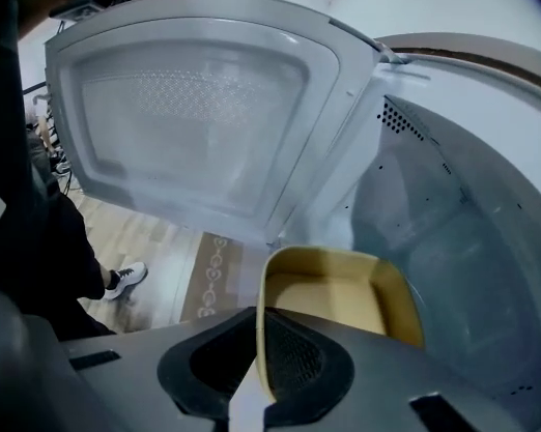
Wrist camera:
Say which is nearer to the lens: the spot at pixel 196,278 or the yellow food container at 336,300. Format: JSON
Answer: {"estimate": "yellow food container at 336,300"}
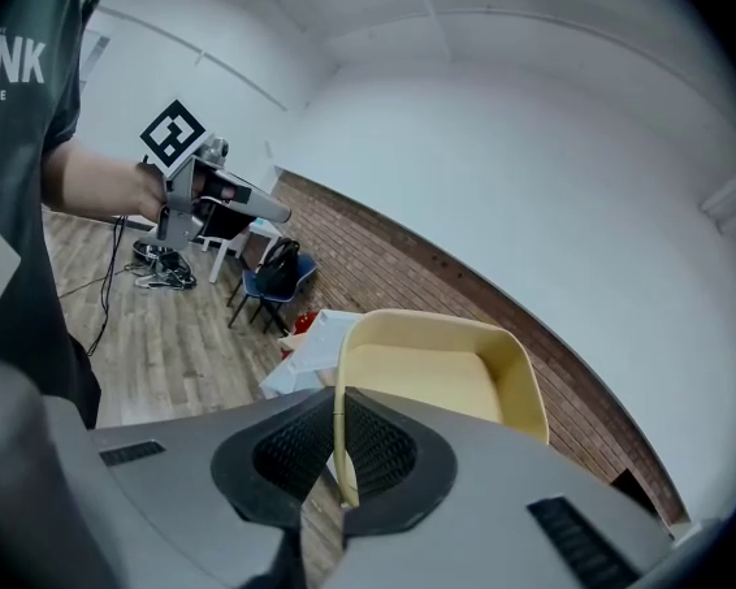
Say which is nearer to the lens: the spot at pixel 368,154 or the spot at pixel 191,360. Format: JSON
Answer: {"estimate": "spot at pixel 191,360"}
